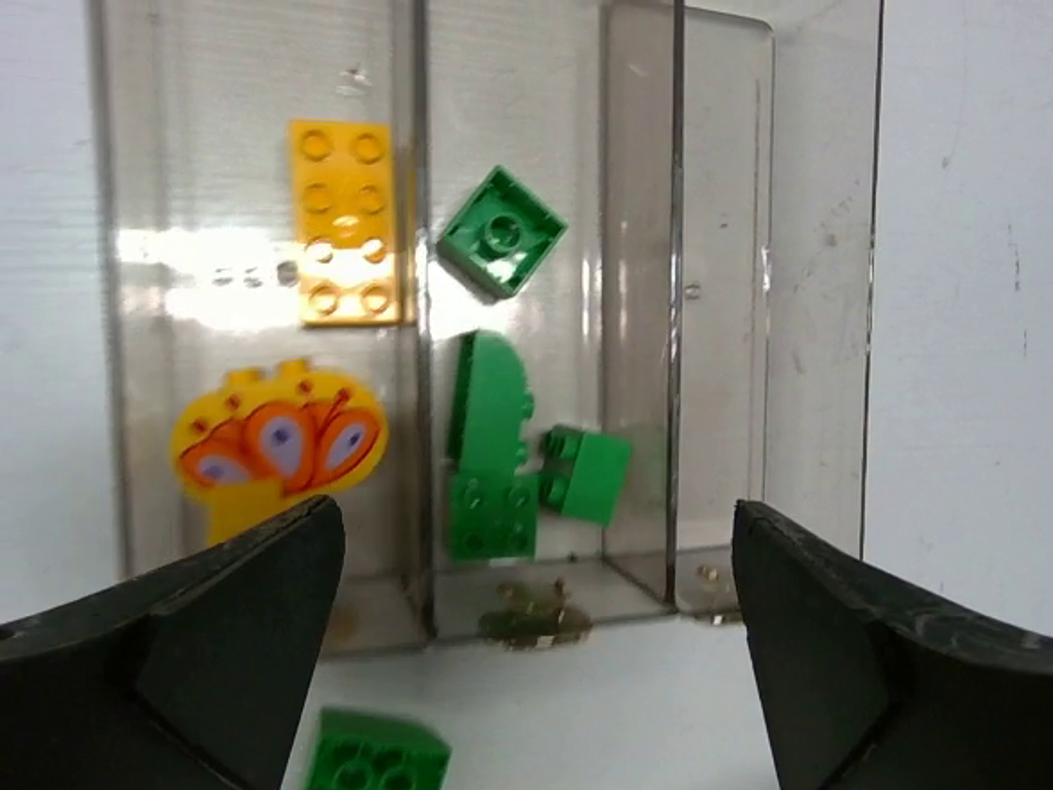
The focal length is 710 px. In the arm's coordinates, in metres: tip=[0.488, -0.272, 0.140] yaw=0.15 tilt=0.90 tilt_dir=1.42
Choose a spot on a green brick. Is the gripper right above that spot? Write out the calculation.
Green brick: pixel (498, 237)
Spot straight below the gripper: (445, 473)
Offset right in the picture ≈ 0.019 m
Offset up in the picture ≈ 0.082 m
Picture right, in the arm's axes = (cos(yaw), sin(yaw)) = (cos(0.15), sin(0.15)) = (0.989, 0.149)
Picture up, in the arm's axes = (-sin(yaw), cos(yaw)) = (-0.149, 0.989)
Move = offset right × picture right + offset up × picture up = 0.019 × (0.989, 0.149) + 0.082 × (-0.149, 0.989) = (0.007, 0.084) m
Target = tip + move = (0.488, -0.272) + (0.007, 0.084) = (0.495, -0.188) m
Length of the move = √(0.007² + 0.084²) = 0.084 m
Lined up (within 0.02 m)? 0.084 ≥ 0.02, so no
